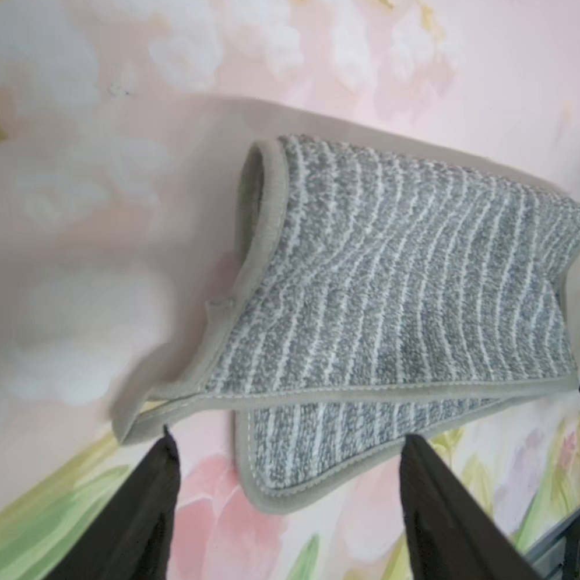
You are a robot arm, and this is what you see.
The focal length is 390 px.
fingertip distance (the cloth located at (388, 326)) ... 8.4 cm
